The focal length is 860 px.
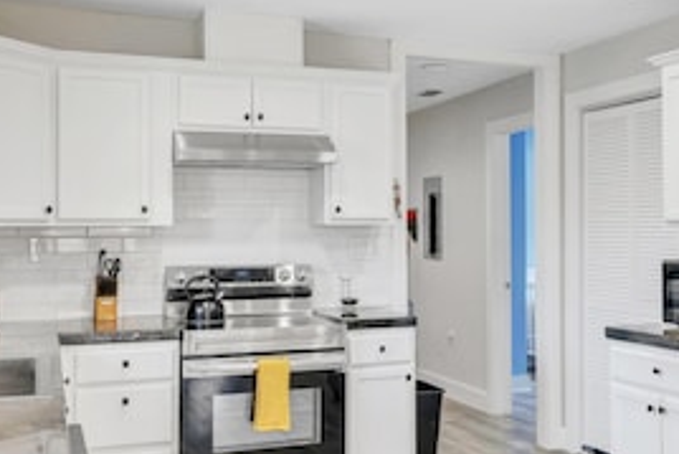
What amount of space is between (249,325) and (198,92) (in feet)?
3.98

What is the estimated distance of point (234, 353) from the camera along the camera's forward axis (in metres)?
4.03

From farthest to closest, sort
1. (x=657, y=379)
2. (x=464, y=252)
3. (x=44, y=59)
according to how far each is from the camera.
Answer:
(x=464, y=252) → (x=44, y=59) → (x=657, y=379)

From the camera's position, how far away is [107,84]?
4.33 meters

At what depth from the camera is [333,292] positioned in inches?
194

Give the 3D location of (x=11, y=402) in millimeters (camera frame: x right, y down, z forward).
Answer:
(-828, 447, 2287)

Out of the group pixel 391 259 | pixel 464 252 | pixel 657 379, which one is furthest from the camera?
pixel 464 252

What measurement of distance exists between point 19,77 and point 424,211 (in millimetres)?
4268

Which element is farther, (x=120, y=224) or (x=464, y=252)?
(x=464, y=252)

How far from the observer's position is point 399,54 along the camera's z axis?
5074 mm

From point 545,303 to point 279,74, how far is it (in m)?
2.20

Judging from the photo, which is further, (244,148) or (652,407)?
(244,148)

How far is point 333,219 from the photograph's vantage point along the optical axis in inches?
183

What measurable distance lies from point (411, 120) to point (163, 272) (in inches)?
157

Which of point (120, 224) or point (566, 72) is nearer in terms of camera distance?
point (120, 224)

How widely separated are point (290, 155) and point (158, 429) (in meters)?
1.45

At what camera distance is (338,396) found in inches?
164

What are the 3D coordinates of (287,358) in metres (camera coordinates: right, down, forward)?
(-0.23, 0.62, 4.05)

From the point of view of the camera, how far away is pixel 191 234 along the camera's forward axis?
471 centimetres

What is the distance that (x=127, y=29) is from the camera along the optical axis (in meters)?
4.69

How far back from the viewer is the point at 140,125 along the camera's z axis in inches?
172

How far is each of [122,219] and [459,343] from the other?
348cm

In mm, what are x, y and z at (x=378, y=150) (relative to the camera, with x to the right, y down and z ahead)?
(225, -414, 4696)
